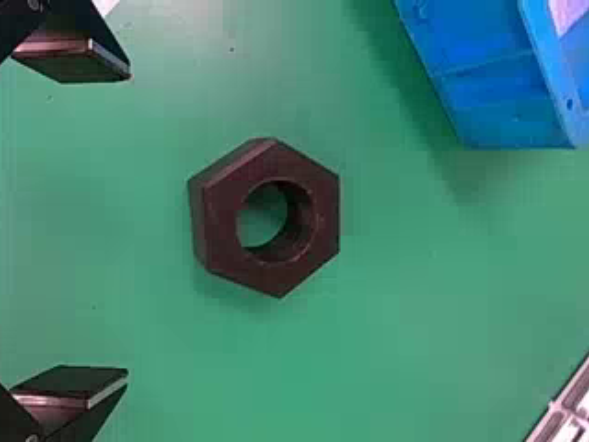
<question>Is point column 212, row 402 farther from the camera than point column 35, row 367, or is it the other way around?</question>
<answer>point column 212, row 402</answer>
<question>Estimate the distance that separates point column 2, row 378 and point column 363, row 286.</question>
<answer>246 mm</answer>
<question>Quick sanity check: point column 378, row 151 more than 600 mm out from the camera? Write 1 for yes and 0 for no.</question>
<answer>0</answer>
